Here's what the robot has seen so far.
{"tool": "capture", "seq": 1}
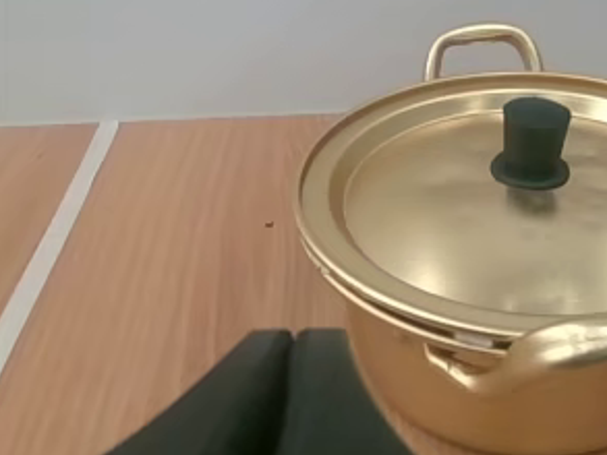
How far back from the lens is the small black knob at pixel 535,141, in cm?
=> 26.0 centimetres
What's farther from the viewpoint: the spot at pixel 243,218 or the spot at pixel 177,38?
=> the spot at pixel 177,38
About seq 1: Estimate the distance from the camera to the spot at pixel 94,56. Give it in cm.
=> 48.2 centimetres
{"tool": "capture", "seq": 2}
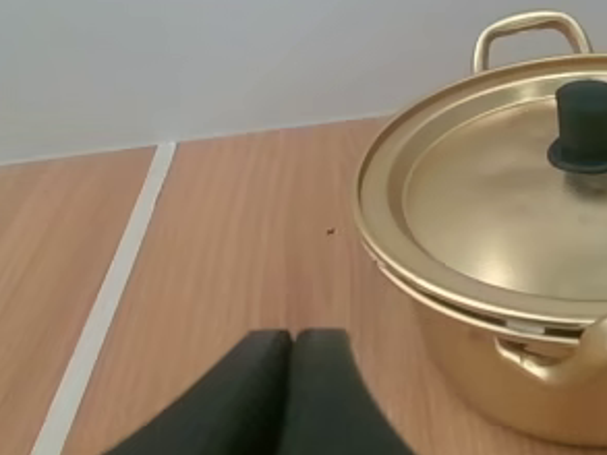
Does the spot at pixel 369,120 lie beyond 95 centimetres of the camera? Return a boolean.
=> false
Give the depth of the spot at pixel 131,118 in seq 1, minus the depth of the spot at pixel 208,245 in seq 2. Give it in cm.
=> 9.4 centimetres
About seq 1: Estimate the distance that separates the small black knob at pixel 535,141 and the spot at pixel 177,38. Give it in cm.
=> 27.1 centimetres
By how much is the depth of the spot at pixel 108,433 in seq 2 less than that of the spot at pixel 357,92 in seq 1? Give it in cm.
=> 16.7 centimetres
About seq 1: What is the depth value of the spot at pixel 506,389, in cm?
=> 22.0 centimetres
